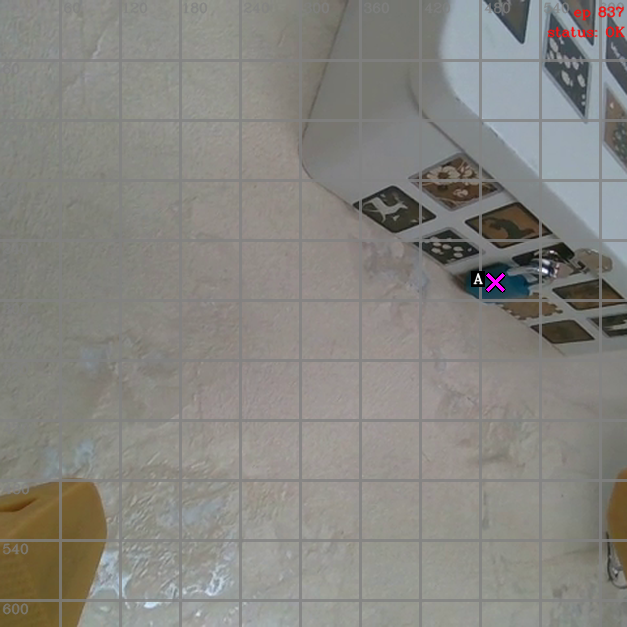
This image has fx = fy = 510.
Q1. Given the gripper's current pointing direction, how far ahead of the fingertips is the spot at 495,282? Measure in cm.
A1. about 17.1 centimeters

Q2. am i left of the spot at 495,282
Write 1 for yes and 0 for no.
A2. 1

